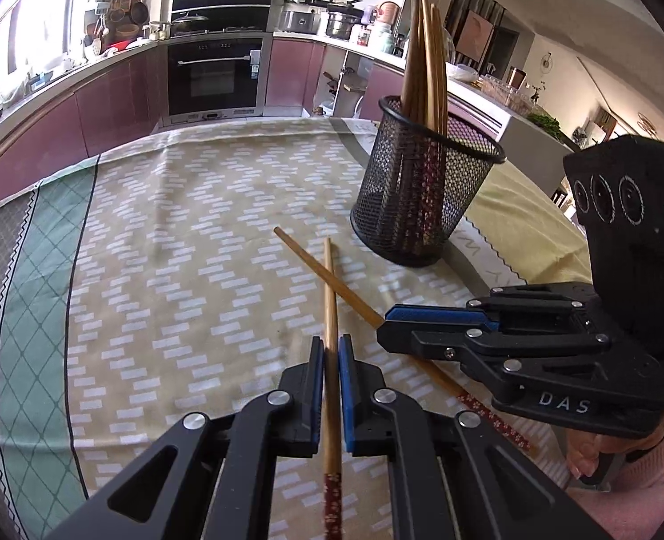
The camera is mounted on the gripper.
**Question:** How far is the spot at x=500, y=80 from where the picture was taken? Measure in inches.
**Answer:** It's about 27.6 in away.

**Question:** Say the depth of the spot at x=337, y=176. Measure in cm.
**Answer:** About 25.1 cm.

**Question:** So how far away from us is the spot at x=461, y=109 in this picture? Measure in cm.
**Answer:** Approximately 68.5 cm.

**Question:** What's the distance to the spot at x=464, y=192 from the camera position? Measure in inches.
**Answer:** 5.9 in or so.

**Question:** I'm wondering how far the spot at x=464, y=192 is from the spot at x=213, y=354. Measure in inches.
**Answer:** It comes to 6.7 in.

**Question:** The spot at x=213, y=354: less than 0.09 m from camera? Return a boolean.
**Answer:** false

